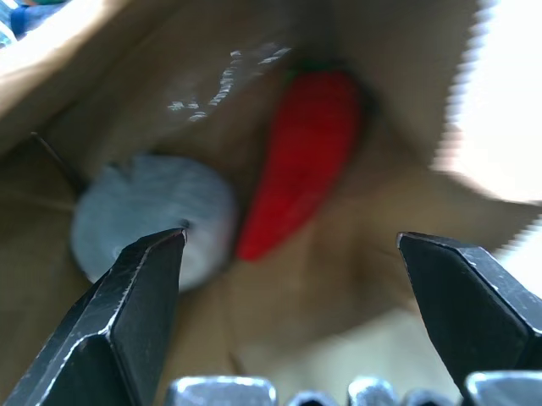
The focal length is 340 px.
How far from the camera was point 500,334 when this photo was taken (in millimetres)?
62

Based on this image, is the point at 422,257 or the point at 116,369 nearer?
the point at 116,369

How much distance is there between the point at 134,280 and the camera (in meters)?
0.066

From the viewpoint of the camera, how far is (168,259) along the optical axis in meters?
0.088

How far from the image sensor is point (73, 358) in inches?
2.09

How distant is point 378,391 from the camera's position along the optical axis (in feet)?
0.189

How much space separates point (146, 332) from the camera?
69 millimetres

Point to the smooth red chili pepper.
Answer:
[305, 161]

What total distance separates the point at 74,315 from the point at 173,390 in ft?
0.075

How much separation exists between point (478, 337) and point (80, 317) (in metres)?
0.078

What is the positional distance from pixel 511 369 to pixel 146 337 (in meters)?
0.071

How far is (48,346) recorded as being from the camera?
0.056m

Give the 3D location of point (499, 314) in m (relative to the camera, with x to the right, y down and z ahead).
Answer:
(0.044, 0.021, 0.062)

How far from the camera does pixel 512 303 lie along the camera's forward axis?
0.061 meters

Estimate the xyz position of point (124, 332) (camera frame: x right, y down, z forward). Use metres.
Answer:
(-0.026, 0.024, 0.060)

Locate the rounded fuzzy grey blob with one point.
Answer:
(152,216)

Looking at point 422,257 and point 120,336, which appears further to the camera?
point 422,257
